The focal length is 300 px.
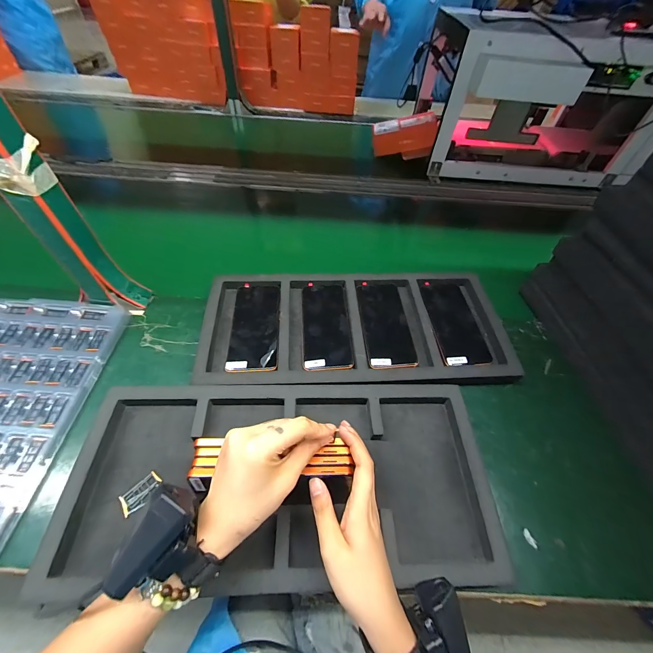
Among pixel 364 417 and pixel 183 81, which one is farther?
pixel 183 81

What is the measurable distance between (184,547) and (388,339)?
0.368 metres

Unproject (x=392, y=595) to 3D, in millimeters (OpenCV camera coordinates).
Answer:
(60, 243, 273)

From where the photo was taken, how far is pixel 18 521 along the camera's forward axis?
343 mm

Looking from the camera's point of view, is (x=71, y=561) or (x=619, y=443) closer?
(x=71, y=561)

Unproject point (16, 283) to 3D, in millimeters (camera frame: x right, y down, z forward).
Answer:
(-1676, -235, 1638)

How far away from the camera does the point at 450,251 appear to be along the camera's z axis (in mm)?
1312

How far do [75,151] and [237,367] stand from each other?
218.5 centimetres

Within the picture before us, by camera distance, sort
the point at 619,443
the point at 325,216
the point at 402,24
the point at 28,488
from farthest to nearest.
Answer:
1. the point at 325,216
2. the point at 402,24
3. the point at 619,443
4. the point at 28,488

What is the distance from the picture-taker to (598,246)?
456 mm

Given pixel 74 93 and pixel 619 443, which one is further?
pixel 74 93

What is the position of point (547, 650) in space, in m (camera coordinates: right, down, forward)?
(0.584, 0.857, 0.801)

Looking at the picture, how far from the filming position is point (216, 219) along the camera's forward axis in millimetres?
1744

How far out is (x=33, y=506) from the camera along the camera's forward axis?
35.6cm

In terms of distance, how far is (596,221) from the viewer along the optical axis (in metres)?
0.458

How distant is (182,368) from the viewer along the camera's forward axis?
18.50 inches

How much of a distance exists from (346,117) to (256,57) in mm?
391

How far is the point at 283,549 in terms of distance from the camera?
317 millimetres

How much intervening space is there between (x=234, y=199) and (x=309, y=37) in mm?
791

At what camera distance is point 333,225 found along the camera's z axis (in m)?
1.674

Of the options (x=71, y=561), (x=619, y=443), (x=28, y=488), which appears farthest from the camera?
(x=619, y=443)

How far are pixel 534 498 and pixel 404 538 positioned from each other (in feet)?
0.609

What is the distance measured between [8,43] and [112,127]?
44.8 cm
